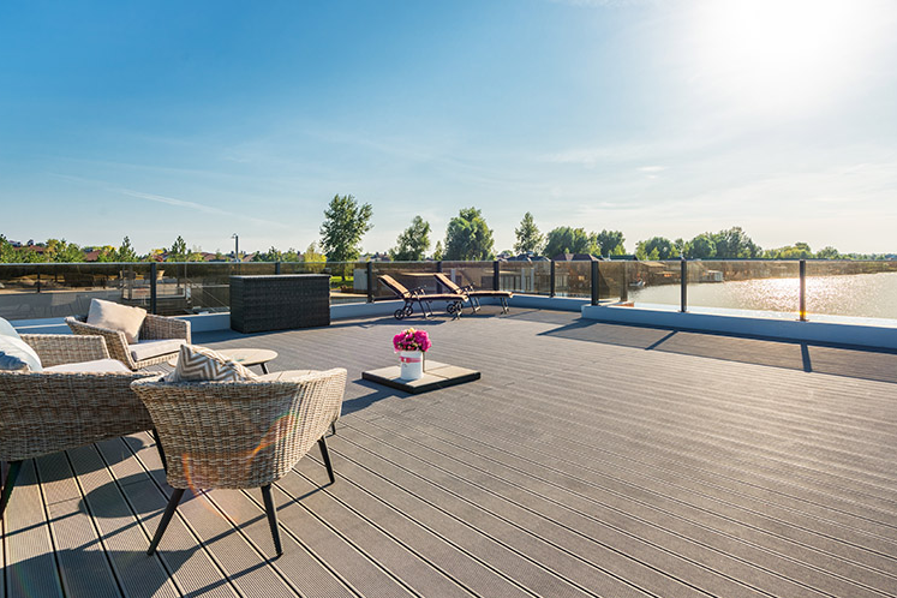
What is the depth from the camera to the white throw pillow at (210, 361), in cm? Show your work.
Edge pixels: (164, 377), (256, 377)
Physical span across the line of sight: about 34.2 cm
Span in the image = 256 - 164 = 92 px
Focal length: about 480 px
Depth = focal length * physical span / span in the image = 480 * 34.2 / 92 = 178.4 cm
